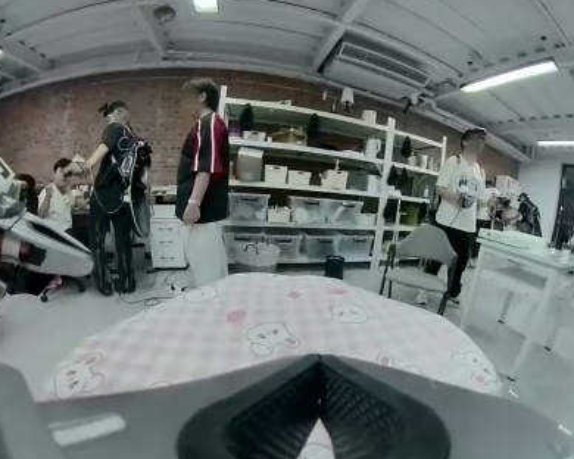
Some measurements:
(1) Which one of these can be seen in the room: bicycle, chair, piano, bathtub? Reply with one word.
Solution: Chair
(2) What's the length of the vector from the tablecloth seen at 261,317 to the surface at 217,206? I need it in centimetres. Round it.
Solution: 114
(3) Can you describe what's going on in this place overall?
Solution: This looks like a workshop or lab with a brick wall, a white ceiling and tall shelves full of bins and boxes. Several people are standing or sitting around the room, and one of them has gear with cables on their back. In the foreground, a gripper hovers over a table covered with a checked cloth.
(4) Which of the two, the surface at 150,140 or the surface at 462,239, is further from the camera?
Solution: surface at 150,140
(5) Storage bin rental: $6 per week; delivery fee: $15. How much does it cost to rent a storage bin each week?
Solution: $6 per week
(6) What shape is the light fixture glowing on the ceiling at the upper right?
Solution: A long, thin bar
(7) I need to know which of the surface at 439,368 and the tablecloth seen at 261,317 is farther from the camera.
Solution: tablecloth seen at 261,317
